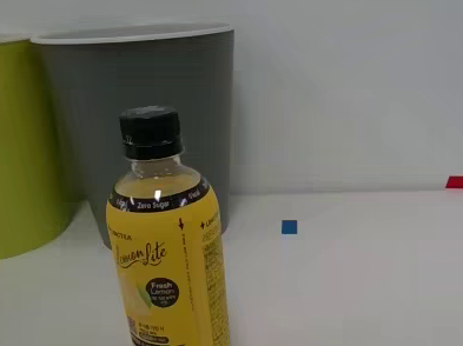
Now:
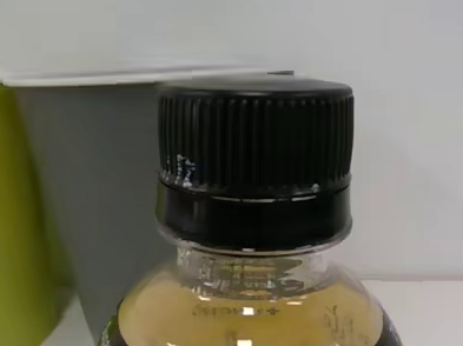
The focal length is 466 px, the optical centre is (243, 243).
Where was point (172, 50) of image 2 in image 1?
[151, 13]
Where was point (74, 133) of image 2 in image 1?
[83, 76]
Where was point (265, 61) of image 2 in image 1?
[222, 23]
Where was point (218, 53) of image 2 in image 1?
[186, 16]
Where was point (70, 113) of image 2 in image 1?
[80, 63]
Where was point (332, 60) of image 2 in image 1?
[273, 22]
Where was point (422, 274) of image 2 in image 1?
[348, 192]
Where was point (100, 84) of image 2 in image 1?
[100, 44]
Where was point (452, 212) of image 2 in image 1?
[369, 142]
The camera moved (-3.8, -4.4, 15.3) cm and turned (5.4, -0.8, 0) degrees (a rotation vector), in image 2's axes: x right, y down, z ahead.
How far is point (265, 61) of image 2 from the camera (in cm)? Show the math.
Same point in image 1: (222, 23)
Lens distortion: small
With the camera's turn undone = (222, 23) rotated by (-5.4, 0.8, 0) degrees = (229, 75)
Parallax in x = 229 - 265 = -36 px
Pixels from centre = 229 - 243 = -14 px
Depth = (focal length · move right - pixels from centre · move ahead) / parallax = (466 · (-3.8) - (-14) · 15.3) / (-36) = (-1770.8 - (-214.2)) / (-36) = -1556.6 / (-36) = 43.2 cm
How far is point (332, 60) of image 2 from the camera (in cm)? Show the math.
Same point in image 1: (273, 22)
Lens distortion: small
With the camera's turn undone = (273, 22) rotated by (-5.4, 0.8, 0) degrees = (278, 73)
Parallax in x = 278 - 332 = -54 px
Pixels from centre = 278 - 243 = 35 px
Depth = (focal length · move right - pixels from centre · move ahead) / parallax = (466 · (-3.8) - 35 · 15.3) / (-54) = (-1770.8 - 535.5) / (-54) = -2306.3 / (-54) = 42.7 cm
